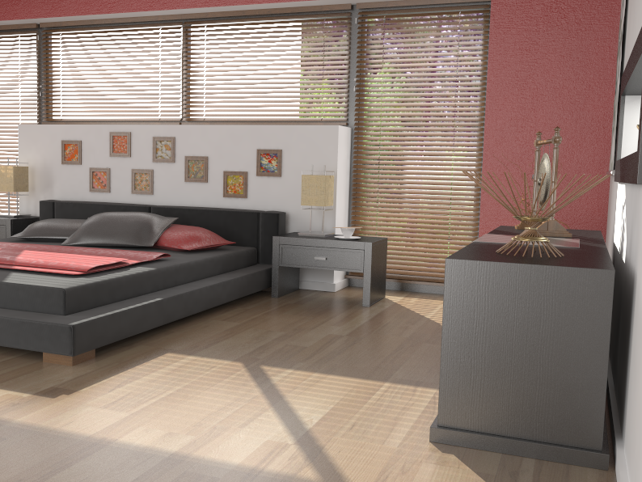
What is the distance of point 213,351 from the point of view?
3.42 meters

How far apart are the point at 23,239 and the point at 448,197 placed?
10.2ft

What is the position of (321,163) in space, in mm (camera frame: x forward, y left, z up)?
(5181, -2, 557)

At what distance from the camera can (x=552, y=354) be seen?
87.9 inches

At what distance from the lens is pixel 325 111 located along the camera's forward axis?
5.42 meters

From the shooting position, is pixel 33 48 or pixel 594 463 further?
pixel 33 48

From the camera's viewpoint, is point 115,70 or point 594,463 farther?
point 115,70

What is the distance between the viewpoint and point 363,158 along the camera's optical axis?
5351 millimetres

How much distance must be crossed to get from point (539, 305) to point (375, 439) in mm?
685

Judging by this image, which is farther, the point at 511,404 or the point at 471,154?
the point at 471,154

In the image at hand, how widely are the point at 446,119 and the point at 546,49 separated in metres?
0.80

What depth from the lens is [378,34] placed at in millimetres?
5309

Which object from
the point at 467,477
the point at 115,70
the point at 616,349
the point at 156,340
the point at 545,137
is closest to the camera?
the point at 467,477

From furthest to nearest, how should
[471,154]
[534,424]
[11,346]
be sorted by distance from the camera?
[471,154] → [11,346] → [534,424]

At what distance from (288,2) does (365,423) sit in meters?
3.67

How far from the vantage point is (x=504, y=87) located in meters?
4.81

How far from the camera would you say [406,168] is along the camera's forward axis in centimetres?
525

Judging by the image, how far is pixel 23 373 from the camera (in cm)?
295

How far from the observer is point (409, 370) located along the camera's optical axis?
3.20 meters

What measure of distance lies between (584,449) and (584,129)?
2937mm

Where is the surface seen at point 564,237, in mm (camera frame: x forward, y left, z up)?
(3266, -1095, 16)

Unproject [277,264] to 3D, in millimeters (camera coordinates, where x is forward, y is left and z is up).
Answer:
(4879, 296, -163)

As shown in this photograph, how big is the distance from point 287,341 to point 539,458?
1659 mm
